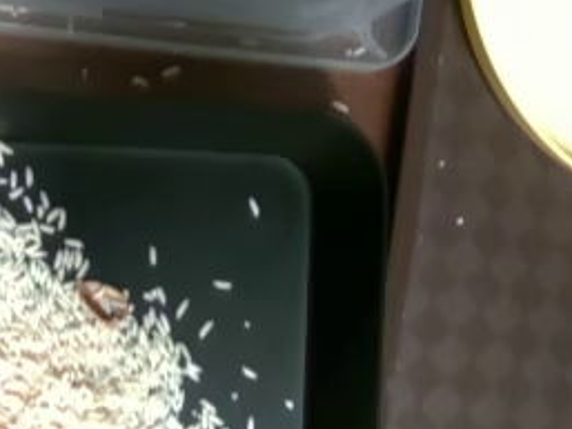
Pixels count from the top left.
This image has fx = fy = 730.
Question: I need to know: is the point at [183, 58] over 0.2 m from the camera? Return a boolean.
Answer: True

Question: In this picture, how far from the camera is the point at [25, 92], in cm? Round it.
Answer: ~22 cm.

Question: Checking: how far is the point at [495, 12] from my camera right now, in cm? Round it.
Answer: ~28 cm.

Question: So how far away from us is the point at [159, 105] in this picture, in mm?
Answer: ~230 mm.

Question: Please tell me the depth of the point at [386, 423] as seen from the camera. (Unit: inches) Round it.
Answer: ~10 in.

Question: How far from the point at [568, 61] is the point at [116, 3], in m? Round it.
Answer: ~0.17 m.

